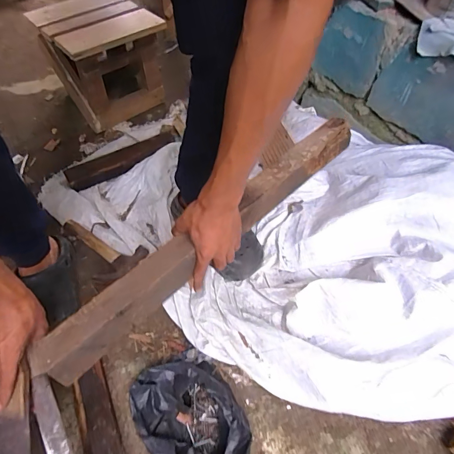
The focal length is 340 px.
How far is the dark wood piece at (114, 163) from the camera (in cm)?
94.6
